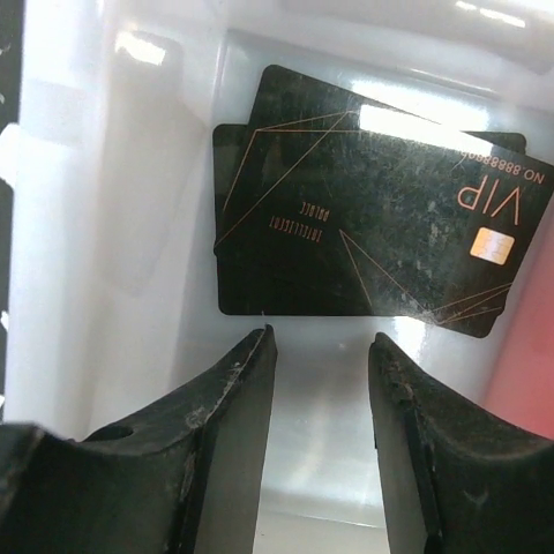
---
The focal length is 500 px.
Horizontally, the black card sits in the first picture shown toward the right.
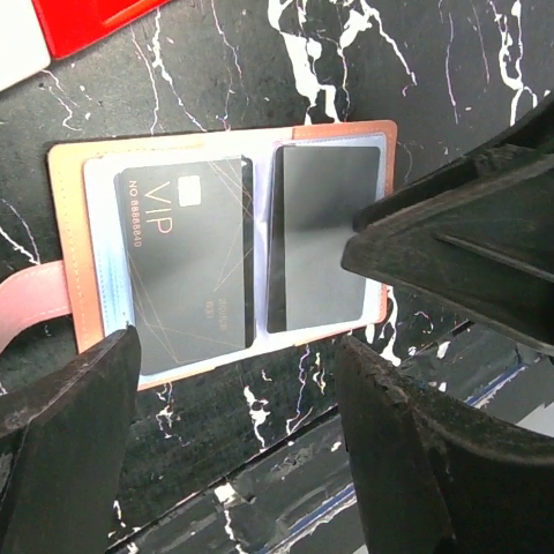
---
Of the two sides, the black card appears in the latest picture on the left.
